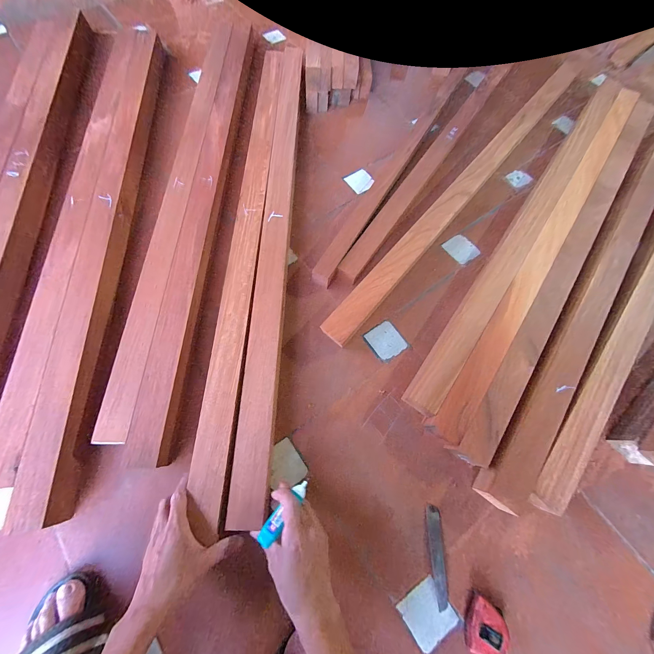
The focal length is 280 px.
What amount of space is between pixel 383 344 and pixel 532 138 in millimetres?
805

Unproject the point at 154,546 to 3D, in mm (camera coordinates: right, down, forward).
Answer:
(-233, 295, 373)

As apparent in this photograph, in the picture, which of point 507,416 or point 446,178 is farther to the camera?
point 446,178

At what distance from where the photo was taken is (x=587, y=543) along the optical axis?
0.472 meters

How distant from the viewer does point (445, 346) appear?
0.528m

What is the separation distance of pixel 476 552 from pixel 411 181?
75.8 cm

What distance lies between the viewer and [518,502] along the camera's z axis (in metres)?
0.441

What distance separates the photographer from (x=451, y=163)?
76.1 centimetres

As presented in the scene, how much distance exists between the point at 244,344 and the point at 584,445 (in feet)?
2.015

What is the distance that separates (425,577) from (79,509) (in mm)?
570

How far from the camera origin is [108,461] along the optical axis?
0.477 m

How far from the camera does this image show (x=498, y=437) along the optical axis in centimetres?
46.9

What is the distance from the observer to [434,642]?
0.415m

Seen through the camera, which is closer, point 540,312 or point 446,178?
point 540,312

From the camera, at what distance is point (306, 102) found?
78.4 centimetres

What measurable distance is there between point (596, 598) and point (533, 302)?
0.504 metres

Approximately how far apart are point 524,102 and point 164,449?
4.087 feet

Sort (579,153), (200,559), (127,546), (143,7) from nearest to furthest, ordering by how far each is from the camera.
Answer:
(200,559), (127,546), (579,153), (143,7)

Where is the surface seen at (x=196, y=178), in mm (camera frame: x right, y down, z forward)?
(-302, -345, 643)

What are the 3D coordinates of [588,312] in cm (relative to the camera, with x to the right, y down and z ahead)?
(52.2, -2.8, 55.4)

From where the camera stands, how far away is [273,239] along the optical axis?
1.939ft

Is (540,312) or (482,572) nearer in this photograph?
(482,572)

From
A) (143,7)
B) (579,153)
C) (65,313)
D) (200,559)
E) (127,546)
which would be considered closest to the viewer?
(200,559)
